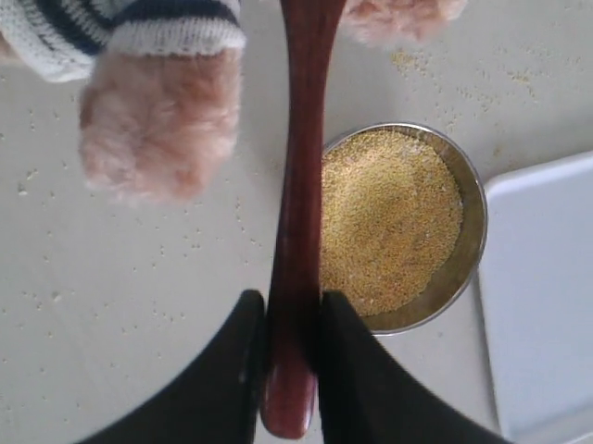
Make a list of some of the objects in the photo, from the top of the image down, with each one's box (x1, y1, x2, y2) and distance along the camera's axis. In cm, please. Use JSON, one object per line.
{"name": "metal bowl", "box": [324, 123, 487, 336], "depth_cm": 32.0}
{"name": "yellow millet grains", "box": [321, 129, 462, 316], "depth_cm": 32.9}
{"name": "white plastic tray", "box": [479, 153, 593, 444], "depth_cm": 40.2}

